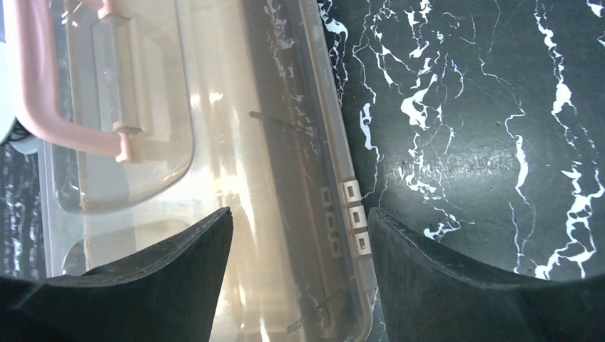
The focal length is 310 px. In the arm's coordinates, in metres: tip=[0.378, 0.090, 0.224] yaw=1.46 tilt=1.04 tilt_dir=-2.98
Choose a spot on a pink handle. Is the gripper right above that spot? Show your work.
Pink handle: at (28, 24)
Where the gripper would land: (372, 207)
Offset right in the picture: about -0.118 m
Offset up in the picture: about 0.094 m
Picture right, in the arm's axes = (cos(yaw), sin(yaw)) = (cos(1.46), sin(1.46)) = (0.111, 0.994)
Picture up, in the arm's axes = (-sin(yaw), cos(yaw)) = (-0.994, 0.111)
Move = offset right * picture right + offset up * picture up = -0.118 * (0.111, 0.994) + 0.094 * (-0.994, 0.111) = (-0.107, -0.107) m
New position = tip + move = (0.378, 0.090) + (-0.107, -0.107) = (0.271, -0.017) m
Distance to move = sqrt((-0.107)^2 + (-0.107)^2) = 0.151 m
Lined up (within 0.02 m)? 0.151 >= 0.02, so no
